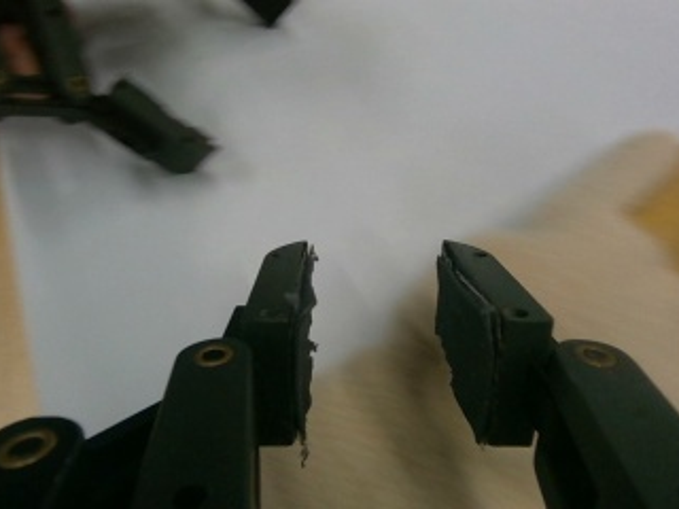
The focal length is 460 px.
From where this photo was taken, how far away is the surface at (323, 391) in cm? 14.2 cm
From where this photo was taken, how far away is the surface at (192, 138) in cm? 16.8 cm
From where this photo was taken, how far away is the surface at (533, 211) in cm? 17.0 cm
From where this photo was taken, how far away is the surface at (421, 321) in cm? 15.2 cm
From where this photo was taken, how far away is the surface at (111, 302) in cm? 15.9 cm
